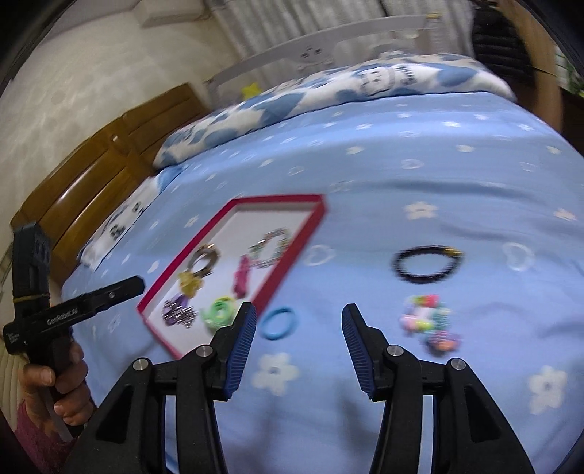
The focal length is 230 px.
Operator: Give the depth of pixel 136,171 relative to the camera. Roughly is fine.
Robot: approximately 112 cm
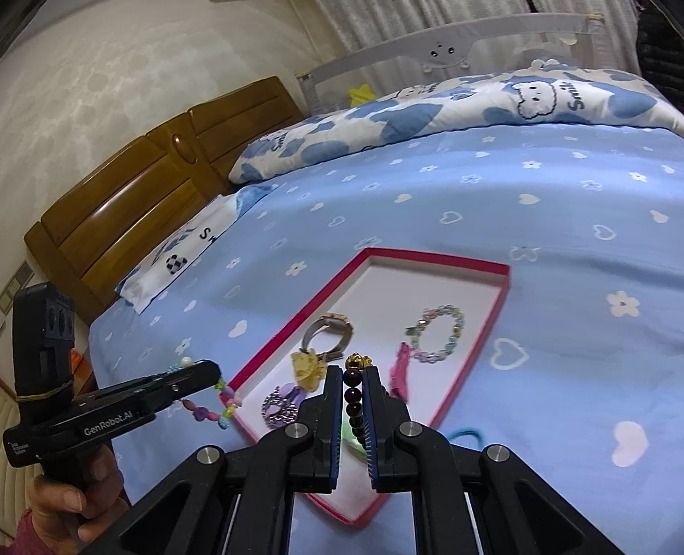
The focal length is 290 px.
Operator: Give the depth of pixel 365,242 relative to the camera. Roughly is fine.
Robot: approximately 48 cm
